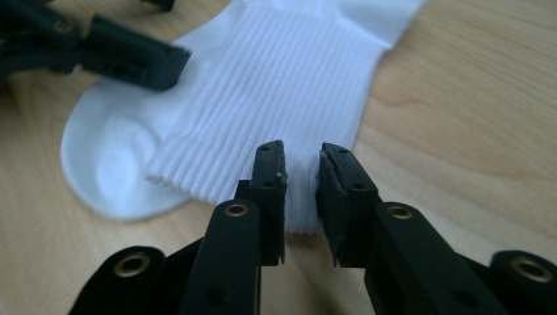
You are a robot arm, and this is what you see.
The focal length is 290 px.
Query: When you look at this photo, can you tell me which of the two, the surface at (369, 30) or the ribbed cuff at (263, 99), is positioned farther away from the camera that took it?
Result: surface at (369, 30)
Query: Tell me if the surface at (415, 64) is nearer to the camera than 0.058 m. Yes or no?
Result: no
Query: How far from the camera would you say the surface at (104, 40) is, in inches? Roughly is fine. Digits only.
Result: 5
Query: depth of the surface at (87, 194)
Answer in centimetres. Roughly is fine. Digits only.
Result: 12
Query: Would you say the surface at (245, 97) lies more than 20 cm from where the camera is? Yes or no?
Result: no
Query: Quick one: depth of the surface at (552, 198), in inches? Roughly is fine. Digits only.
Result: 4
